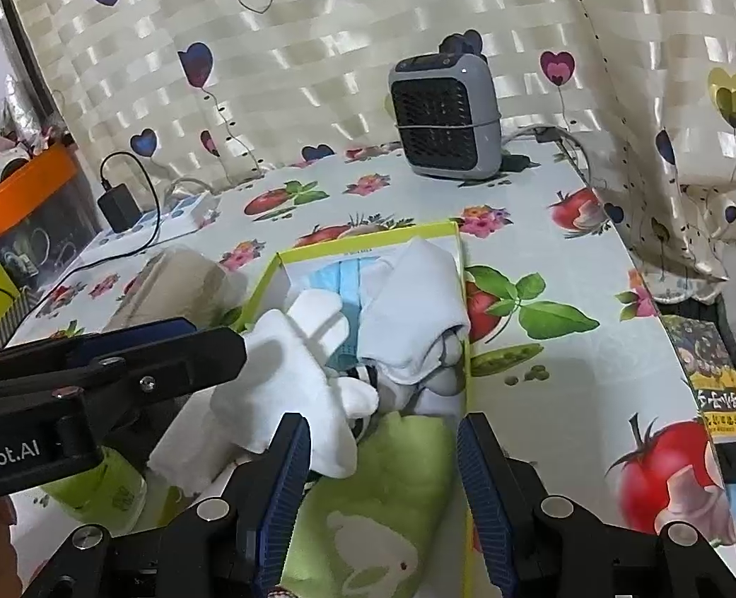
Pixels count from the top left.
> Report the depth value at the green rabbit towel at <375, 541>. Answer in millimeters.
The camera is 151 mm from the green rabbit towel at <375, 541>.
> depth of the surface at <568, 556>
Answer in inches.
2.4 in from the camera.
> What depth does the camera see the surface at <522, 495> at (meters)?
Estimated at 0.079 m.
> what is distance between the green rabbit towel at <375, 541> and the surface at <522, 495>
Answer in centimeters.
About 9.4 cm.
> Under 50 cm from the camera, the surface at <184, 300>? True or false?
True.
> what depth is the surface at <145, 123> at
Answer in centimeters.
About 58.4 cm.
